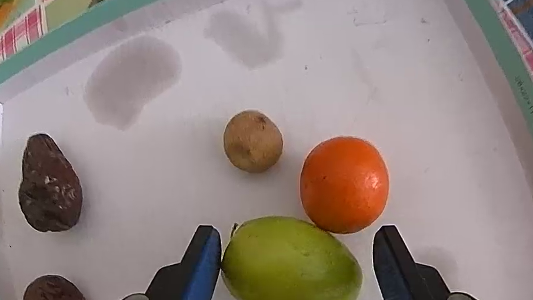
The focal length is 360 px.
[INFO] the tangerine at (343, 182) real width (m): 0.03
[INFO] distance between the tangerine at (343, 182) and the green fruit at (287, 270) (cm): 3
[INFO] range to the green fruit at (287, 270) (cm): 11
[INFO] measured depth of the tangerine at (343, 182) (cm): 12
